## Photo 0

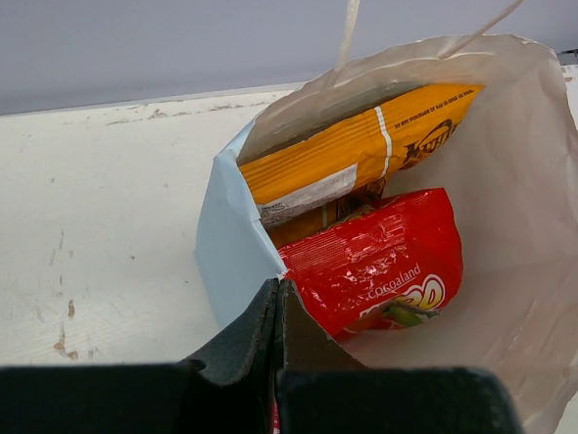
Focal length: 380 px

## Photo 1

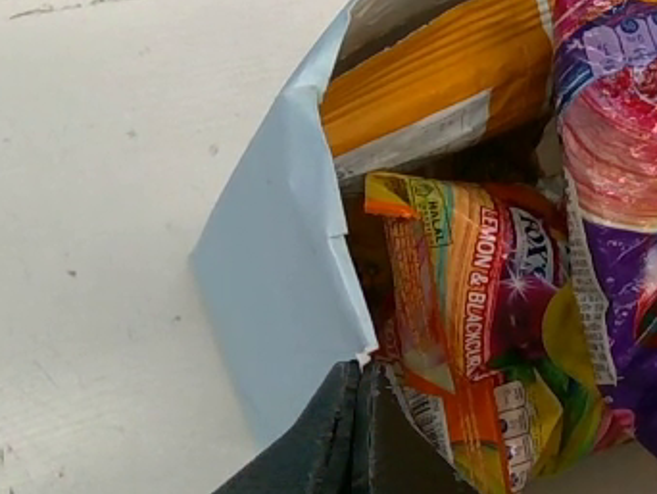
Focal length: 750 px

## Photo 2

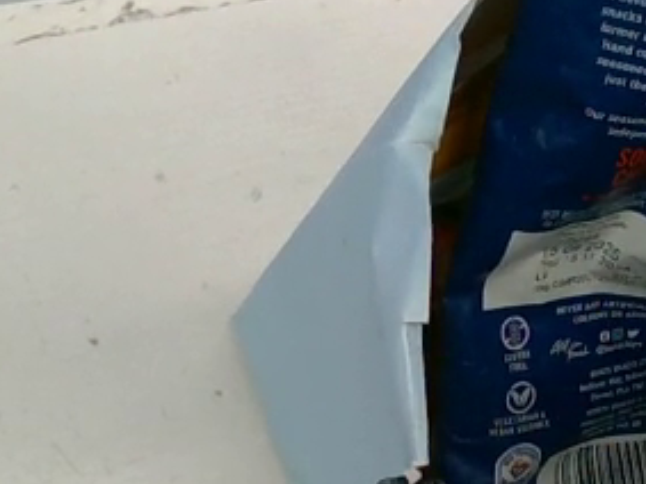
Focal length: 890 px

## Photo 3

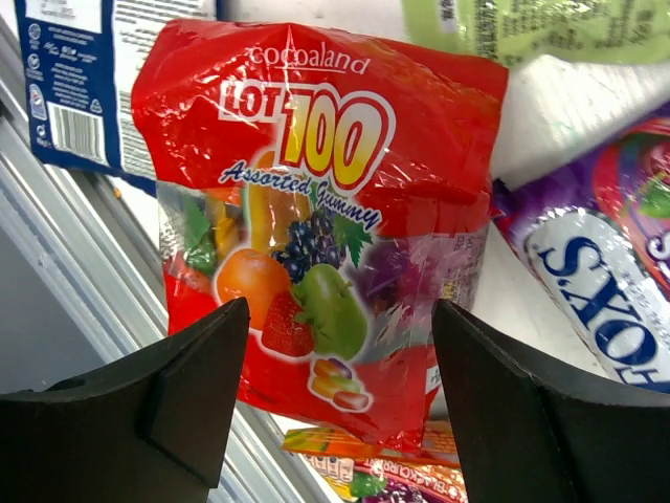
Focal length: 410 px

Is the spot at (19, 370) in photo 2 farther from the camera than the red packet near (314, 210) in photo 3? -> Yes
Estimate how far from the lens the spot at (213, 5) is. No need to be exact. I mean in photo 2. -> Around 46 cm
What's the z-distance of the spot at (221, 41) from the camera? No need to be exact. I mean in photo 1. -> Around 43 cm
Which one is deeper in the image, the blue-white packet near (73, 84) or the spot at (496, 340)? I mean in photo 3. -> The blue-white packet near (73, 84)
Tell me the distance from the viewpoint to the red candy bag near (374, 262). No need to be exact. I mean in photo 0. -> Around 22 cm
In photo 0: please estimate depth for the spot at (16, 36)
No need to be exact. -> Around 32 cm
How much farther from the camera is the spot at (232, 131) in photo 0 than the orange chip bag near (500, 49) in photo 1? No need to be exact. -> 24 cm
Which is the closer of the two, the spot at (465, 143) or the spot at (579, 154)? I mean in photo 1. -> The spot at (579, 154)
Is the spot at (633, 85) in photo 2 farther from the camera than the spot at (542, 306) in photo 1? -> No
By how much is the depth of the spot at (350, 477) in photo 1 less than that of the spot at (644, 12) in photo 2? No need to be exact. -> 6 cm
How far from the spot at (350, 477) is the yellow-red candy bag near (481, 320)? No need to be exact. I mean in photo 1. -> Around 12 cm
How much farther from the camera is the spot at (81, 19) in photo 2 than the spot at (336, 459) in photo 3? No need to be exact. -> 22 cm
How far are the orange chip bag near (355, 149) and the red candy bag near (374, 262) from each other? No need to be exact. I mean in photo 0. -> Around 7 cm
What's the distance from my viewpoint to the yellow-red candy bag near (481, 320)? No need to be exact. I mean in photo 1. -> Around 20 cm
